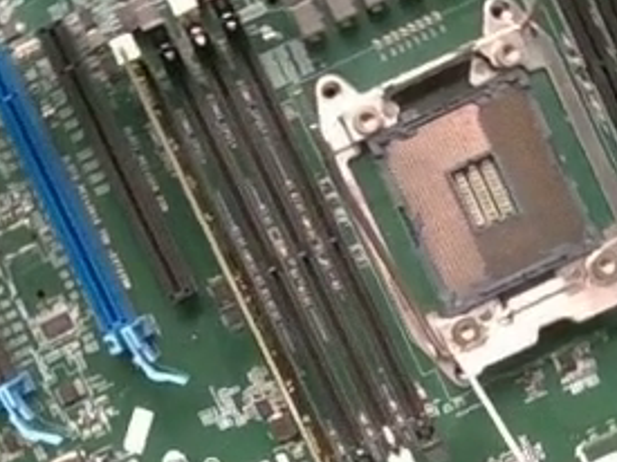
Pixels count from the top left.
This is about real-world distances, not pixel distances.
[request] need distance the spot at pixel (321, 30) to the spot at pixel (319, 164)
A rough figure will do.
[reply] 0.04 metres
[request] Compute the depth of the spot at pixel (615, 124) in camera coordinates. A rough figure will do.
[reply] 0.27 metres
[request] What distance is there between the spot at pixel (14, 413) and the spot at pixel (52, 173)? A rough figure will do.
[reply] 0.07 metres
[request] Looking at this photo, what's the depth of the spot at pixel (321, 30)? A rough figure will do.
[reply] 0.27 metres
